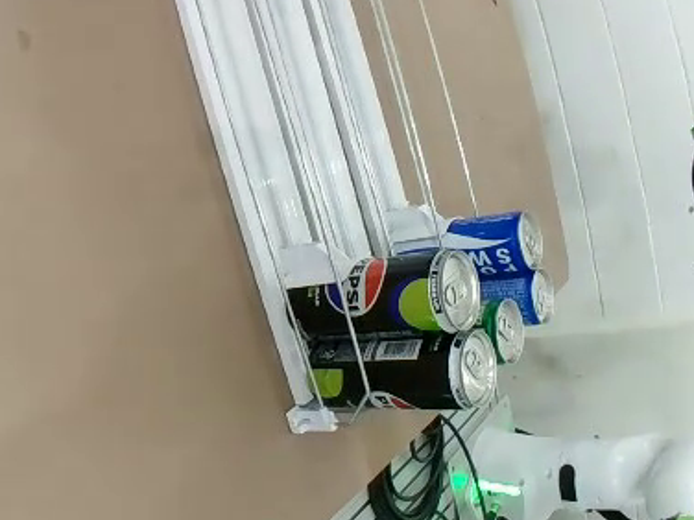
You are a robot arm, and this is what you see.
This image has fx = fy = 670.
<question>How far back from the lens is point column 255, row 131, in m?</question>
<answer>0.497 m</answer>
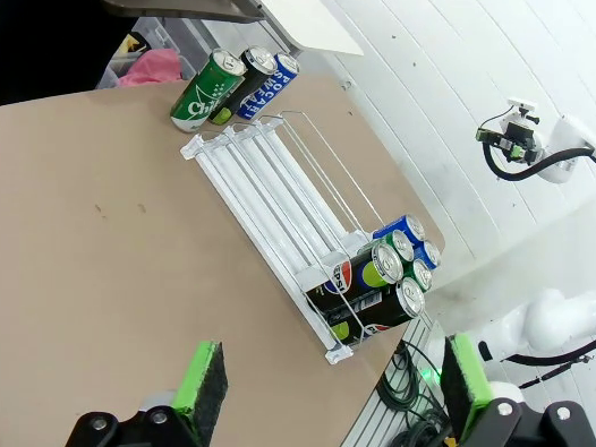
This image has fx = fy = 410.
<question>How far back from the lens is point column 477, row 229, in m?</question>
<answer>1.991 m</answer>
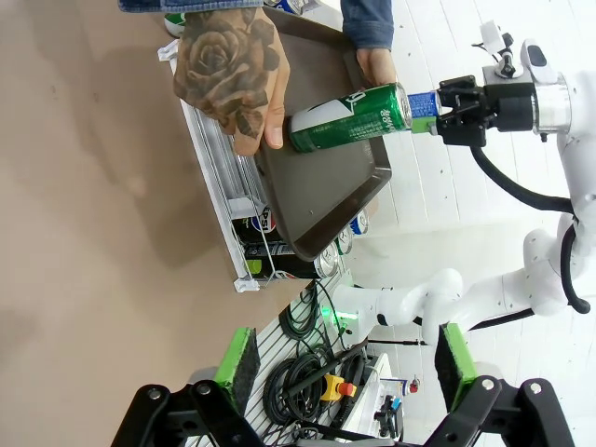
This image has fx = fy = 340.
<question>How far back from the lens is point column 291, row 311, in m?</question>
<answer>0.855 m</answer>
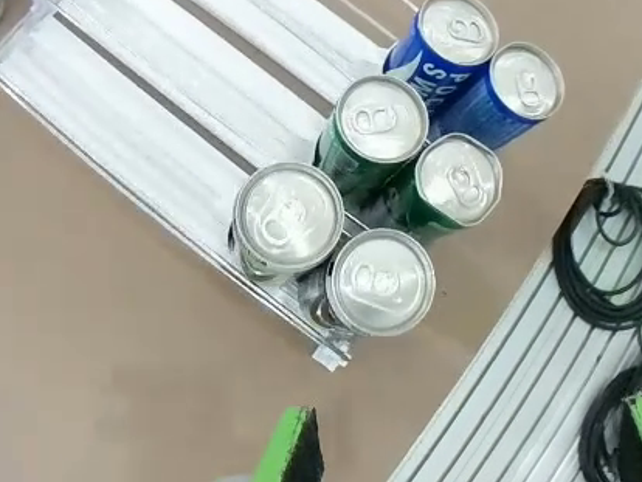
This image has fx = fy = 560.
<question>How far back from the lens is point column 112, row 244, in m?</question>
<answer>0.400 m</answer>
